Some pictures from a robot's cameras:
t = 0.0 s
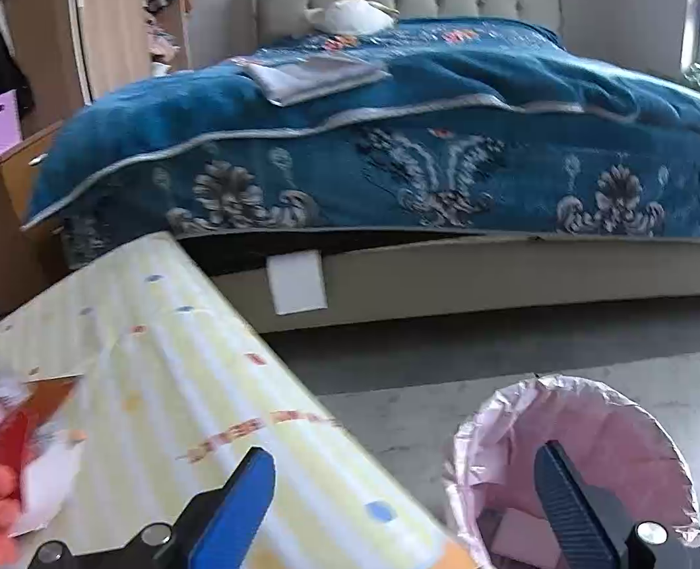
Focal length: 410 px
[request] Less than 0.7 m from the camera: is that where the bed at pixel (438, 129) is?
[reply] yes
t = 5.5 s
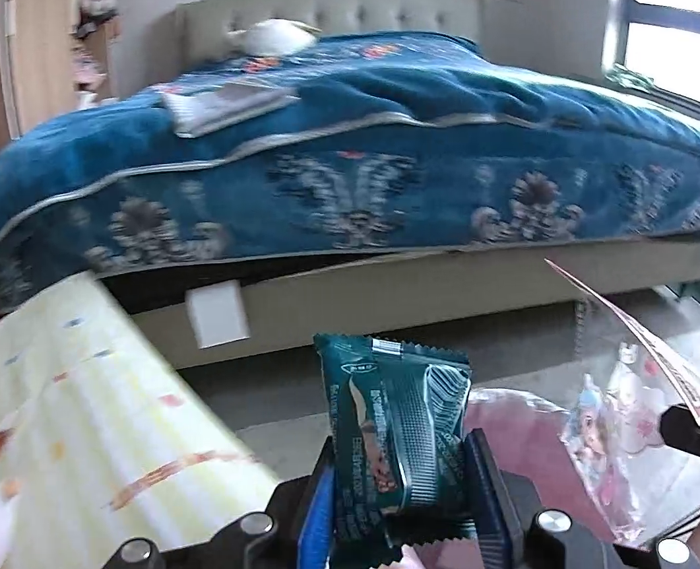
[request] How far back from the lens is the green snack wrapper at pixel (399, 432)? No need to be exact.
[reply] 0.10 m
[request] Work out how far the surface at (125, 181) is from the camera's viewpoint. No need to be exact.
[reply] 0.46 m
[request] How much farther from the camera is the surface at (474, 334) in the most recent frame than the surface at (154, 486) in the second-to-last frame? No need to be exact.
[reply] 0.72 m
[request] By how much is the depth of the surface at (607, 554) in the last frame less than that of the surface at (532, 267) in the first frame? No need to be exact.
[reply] 0.60 m
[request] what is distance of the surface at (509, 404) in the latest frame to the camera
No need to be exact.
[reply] 0.41 m
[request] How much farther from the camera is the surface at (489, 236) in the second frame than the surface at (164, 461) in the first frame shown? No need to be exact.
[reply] 0.42 m
